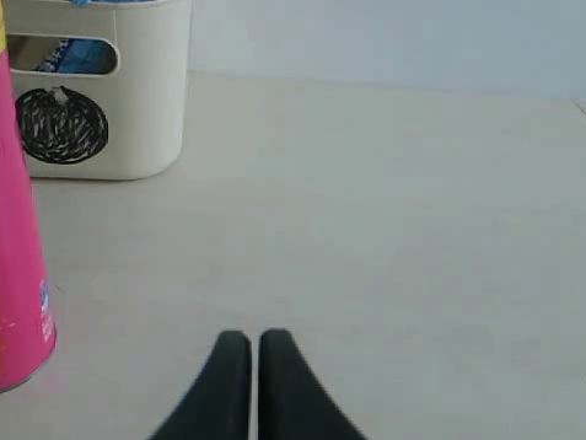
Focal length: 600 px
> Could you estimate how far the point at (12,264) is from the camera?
approx. 272 mm
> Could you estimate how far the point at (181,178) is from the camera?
approx. 483 mm
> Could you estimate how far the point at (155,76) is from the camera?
approx. 421 mm
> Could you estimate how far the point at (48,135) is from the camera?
approx. 434 mm
